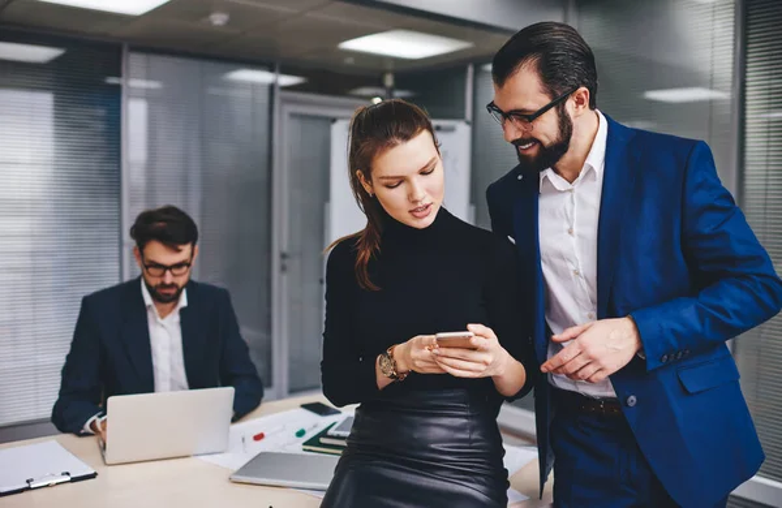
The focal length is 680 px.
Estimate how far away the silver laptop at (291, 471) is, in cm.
191.2
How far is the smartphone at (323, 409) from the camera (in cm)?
259.0
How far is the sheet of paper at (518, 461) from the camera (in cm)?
212.1
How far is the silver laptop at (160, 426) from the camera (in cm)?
201.6
